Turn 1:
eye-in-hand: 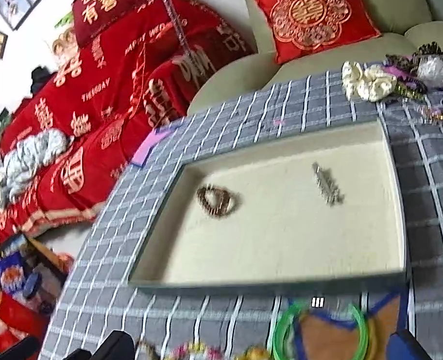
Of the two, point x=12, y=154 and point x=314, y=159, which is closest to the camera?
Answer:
Point x=314, y=159
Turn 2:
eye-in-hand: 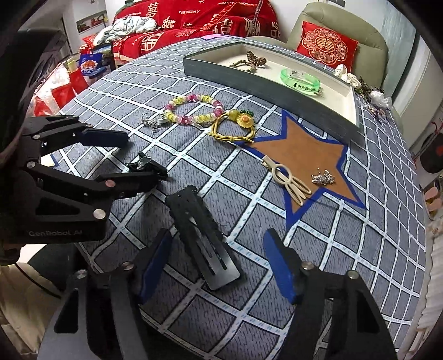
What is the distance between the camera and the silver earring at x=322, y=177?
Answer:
14.9 cm
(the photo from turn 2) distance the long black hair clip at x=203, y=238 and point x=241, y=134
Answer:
11.6 cm
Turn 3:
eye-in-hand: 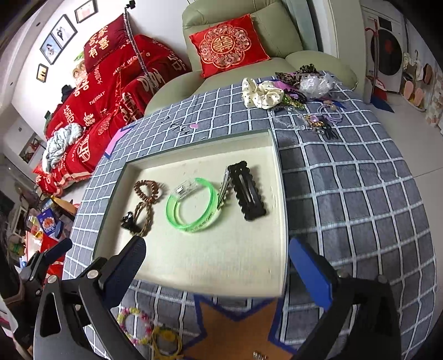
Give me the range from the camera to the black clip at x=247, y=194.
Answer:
20.9 cm
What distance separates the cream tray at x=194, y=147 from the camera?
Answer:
26.9 cm
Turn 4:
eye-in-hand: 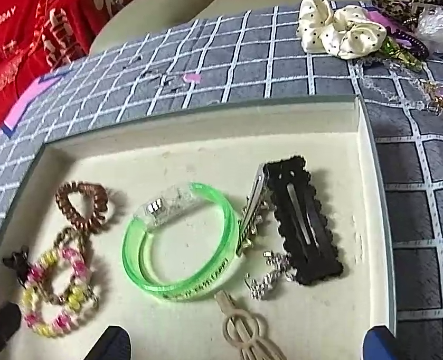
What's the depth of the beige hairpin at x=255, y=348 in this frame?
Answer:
15.2 cm
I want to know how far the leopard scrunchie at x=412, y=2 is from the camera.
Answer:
28.3 cm
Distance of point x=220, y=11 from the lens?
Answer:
75.3 cm
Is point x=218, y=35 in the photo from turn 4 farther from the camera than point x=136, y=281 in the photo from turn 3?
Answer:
Yep
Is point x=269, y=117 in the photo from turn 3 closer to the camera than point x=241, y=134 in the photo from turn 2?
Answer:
Nope
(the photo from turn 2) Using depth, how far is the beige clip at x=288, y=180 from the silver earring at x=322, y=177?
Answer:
4.3 cm
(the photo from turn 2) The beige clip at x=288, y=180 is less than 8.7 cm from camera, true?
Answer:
Nope
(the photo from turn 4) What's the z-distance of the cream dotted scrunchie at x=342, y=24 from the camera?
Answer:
28.1 cm
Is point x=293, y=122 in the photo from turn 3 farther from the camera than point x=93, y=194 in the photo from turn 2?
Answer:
Yep
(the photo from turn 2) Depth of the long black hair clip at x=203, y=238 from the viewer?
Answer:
12.0 cm
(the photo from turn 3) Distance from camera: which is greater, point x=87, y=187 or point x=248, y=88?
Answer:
Point x=87, y=187
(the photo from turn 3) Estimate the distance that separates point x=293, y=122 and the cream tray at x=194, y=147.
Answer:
17.6 cm
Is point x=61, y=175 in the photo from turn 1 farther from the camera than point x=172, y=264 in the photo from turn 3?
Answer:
Yep
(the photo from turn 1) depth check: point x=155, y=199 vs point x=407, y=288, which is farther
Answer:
Point x=155, y=199
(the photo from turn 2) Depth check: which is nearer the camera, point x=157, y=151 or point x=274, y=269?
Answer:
Point x=274, y=269
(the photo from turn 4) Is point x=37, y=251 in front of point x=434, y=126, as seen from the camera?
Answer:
Nope
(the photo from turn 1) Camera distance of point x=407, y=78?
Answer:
40.8 cm
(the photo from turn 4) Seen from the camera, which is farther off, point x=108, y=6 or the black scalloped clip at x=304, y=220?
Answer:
Point x=108, y=6
